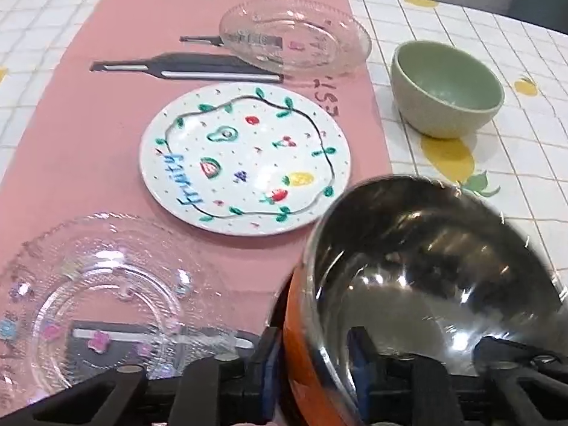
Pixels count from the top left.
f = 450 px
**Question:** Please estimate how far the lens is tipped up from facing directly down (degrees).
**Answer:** 38

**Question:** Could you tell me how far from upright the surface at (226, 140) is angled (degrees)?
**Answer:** 88

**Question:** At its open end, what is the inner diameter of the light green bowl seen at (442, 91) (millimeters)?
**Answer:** 92

